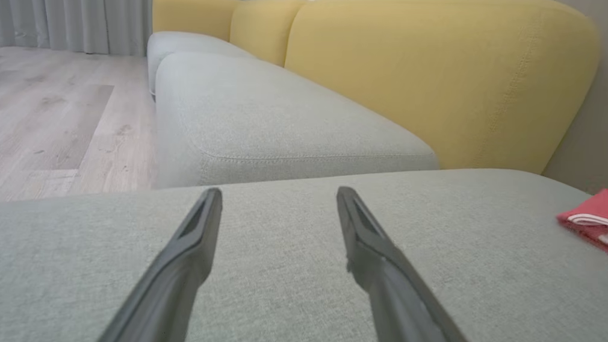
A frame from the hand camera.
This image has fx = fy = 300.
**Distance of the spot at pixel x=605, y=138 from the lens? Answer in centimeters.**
71.1cm

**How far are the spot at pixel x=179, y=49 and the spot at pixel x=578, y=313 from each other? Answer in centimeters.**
159.5cm

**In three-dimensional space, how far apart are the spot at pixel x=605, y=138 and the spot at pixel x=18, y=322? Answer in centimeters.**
103.3cm

